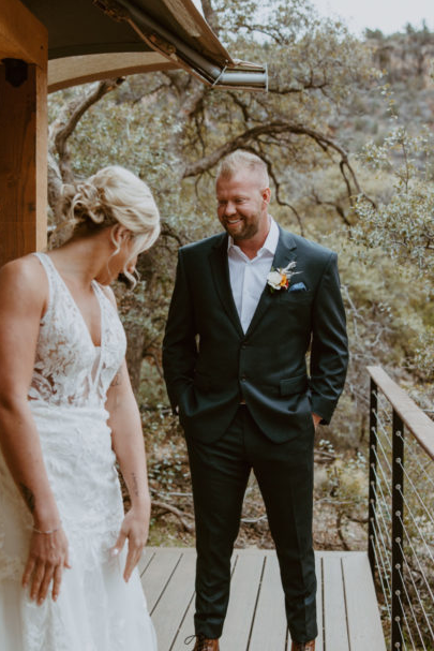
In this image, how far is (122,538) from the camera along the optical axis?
6.45 ft

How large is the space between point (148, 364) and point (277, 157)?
2.51 meters

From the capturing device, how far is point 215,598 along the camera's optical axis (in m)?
2.84

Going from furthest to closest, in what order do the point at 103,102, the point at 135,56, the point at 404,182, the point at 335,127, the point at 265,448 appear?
1. the point at 335,127
2. the point at 103,102
3. the point at 404,182
4. the point at 135,56
5. the point at 265,448

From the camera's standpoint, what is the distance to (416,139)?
7.14 metres

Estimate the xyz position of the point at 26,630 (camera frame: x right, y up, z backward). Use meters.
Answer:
(-0.40, -0.65, -1.71)

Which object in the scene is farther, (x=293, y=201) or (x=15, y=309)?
(x=293, y=201)

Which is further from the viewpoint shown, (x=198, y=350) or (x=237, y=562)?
(x=237, y=562)

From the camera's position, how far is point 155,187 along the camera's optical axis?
24.7ft

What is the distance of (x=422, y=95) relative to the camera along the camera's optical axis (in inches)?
762

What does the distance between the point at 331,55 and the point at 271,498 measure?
6.33 metres

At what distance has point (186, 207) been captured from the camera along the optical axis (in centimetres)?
770

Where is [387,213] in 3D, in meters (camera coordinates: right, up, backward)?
(1.32, 0.86, -6.54)

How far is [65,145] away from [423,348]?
3427 millimetres

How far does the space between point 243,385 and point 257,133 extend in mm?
5982

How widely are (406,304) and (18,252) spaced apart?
263 inches

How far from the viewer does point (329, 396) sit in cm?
279

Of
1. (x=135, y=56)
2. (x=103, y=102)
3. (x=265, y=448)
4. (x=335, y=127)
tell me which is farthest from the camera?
(x=335, y=127)

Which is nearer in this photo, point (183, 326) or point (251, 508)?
point (183, 326)

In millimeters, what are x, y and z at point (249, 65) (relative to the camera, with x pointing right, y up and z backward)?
(122, 999, -3240)

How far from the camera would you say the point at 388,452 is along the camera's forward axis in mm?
7122

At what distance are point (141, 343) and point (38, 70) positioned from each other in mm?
4723

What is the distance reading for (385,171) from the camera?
329 inches
